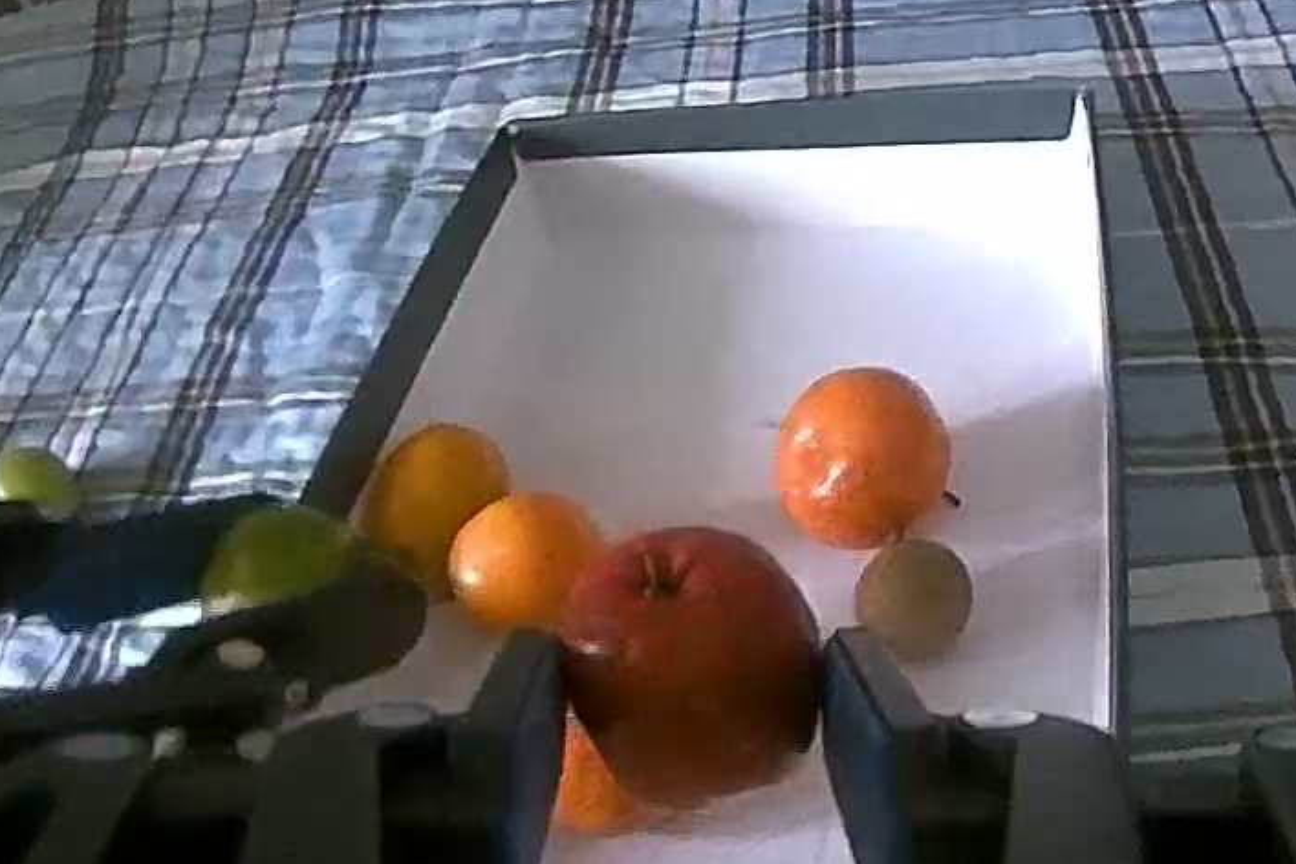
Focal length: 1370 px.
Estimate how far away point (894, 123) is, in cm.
37.4
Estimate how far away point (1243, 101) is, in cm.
40.5
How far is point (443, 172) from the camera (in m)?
0.464
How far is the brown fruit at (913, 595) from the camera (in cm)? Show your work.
True size ≈ 2.4 cm
Endpoints: (871, 557), (960, 637)
Apparent size = sqrt((960 - 871)^2 + (637 - 557)^2) = 120 px
Distance from the camera = focal length * true size / apparent size = 1370 * 2.4 / 120 = 27.4 cm
